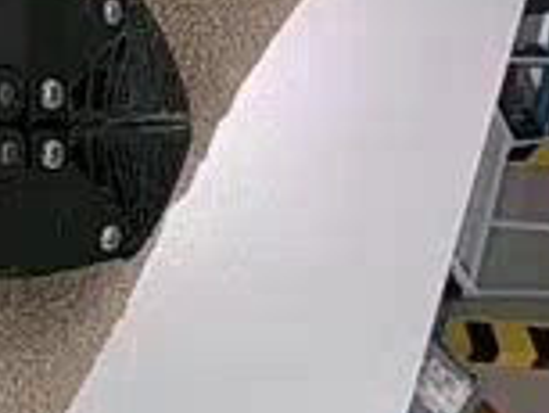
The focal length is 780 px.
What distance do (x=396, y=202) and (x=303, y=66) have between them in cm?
9.2

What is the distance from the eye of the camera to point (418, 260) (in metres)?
0.39

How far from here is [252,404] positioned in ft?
0.98

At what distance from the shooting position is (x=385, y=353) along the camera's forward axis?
0.37m

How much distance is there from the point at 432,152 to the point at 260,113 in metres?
0.14

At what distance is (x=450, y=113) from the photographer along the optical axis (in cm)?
41.8

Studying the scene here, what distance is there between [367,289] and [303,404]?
0.06 metres

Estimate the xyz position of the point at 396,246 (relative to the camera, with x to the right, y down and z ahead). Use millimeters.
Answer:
(58, 19, 374)

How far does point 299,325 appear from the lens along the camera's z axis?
12.55 inches

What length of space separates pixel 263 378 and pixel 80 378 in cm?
9.5

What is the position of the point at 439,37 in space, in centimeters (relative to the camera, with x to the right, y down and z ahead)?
(8.8, -9.0, 40.7)

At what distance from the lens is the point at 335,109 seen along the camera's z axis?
0.33 meters

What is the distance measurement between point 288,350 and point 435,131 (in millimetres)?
153

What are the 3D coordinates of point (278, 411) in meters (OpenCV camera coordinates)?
(0.003, 0.076, 0.310)

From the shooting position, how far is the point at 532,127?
96.29 inches

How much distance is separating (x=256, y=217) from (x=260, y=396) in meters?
0.07

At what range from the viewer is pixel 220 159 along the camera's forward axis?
0.922 feet

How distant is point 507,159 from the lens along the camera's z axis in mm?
2391
